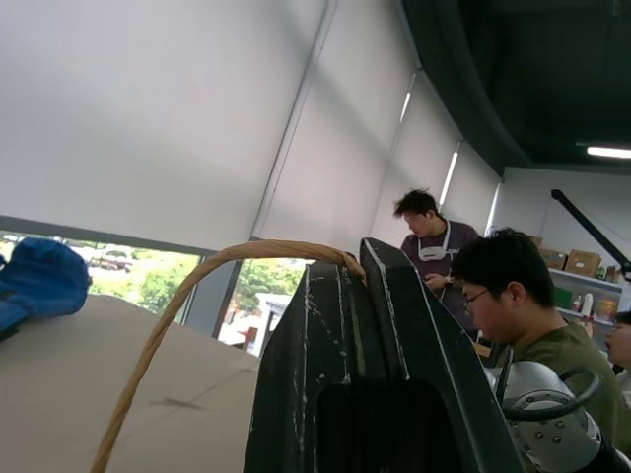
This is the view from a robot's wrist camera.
Prompt: how far away is the spot at pixel x=526, y=291 from the camera in this shot
Report lengths in centimetres. Round it.
Response: 84

Prompt: Which is farther away in this picture, the spot at pixel x=517, y=252 or the spot at pixel x=329, y=307?
Response: spot at pixel x=517, y=252

Prompt: Tell me how far into the scene the spot at pixel x=57, y=298 sits, measured from the camera. Report lengths in centimetres. Round it.
Response: 56

Prompt: How long would a straight line from the spot at pixel x=517, y=252 to the spot at pixel x=549, y=409 be, in centimetres? Round it.
Response: 64

Prompt: What's the straight distance from the spot at pixel x=526, y=291 over to the spot at pixel x=522, y=407, in centimetres? Round it.
Response: 63

Prompt: Which one is more distant from the lens: the spot at pixel x=536, y=291 or the spot at pixel x=549, y=409?
Response: spot at pixel x=536, y=291

Prompt: Distance of the spot at pixel x=536, y=291 relative to the spot at pixel x=329, y=307, in centimetres? Round it.
Response: 91

Prompt: Can you tell how far the spot at pixel x=522, y=407 is from the camera, in centimetres? Round it.
Response: 29

